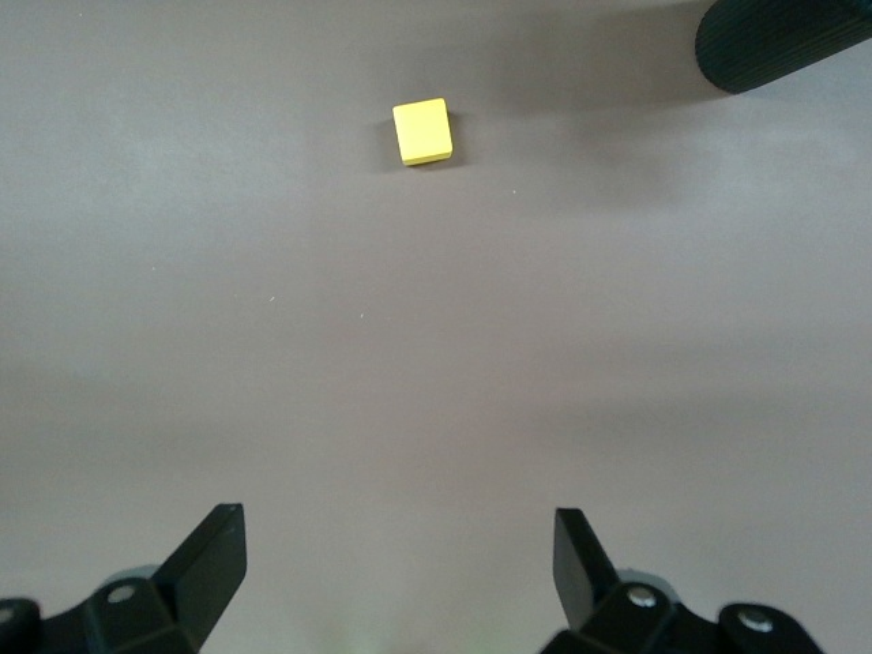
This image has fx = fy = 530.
the yellow block at x=423, y=121–the black cylinder at x=752, y=41 distance	293 millimetres
the yellow block width estimate	48 millimetres
